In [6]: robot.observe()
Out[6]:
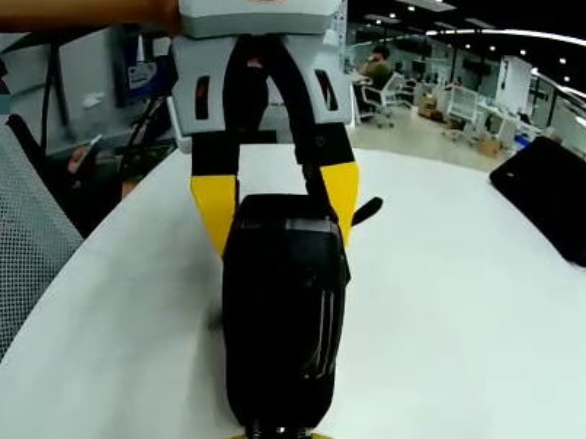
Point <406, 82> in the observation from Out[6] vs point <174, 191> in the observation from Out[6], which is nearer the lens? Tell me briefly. It's point <174, 191> in the observation from Out[6].
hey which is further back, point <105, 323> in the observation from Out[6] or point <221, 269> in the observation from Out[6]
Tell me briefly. Point <221, 269> in the observation from Out[6] is more distant.
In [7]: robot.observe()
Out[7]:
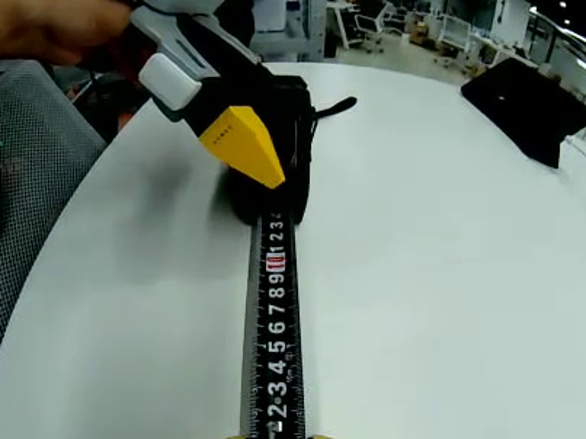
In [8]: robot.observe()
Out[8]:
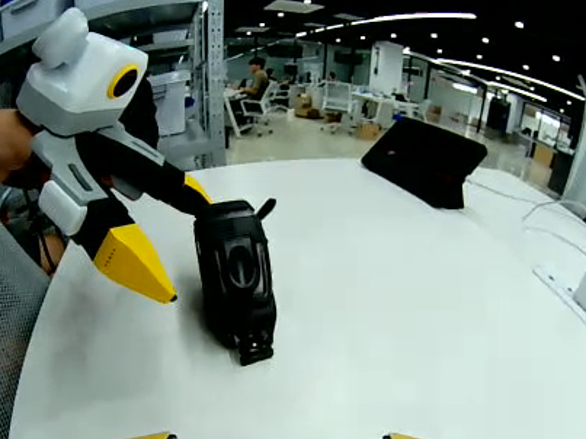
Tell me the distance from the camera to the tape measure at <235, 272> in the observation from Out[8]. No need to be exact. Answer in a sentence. The camera is 19 cm from the tape measure at <235, 272> in the observation from Out[8].
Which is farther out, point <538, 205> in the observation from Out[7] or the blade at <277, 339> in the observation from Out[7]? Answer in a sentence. The farther one is point <538, 205> in the observation from Out[7].
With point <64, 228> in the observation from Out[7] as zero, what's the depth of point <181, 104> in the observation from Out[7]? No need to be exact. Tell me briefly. -6 cm.
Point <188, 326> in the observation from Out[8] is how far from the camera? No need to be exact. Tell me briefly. About 22 cm from the camera.
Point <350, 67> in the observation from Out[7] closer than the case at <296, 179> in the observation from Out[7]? nope
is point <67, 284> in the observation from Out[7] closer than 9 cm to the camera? nope
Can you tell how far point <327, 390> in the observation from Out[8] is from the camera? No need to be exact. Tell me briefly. That's 17 cm.
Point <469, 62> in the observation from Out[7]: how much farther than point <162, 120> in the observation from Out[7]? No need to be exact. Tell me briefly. By about 318 cm.
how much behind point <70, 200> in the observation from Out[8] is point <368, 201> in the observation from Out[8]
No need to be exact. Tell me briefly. It's 34 cm deeper.
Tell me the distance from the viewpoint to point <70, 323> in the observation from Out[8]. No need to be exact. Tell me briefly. It's roughly 21 cm from the lens.
